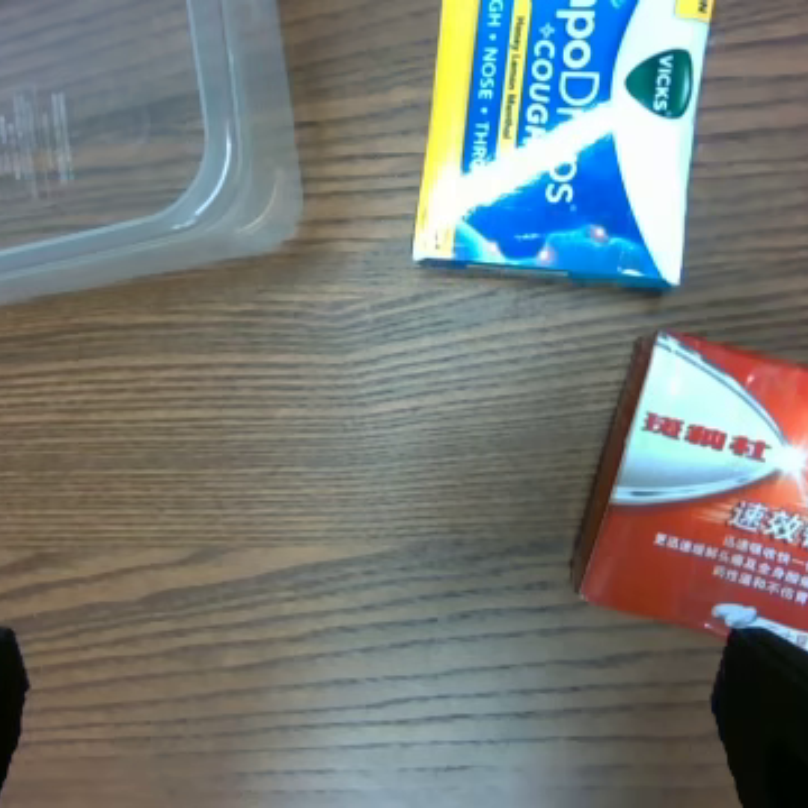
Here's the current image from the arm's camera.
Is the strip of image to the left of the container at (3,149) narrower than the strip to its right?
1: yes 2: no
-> 1
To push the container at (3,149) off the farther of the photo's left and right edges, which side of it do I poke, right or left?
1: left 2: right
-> 1
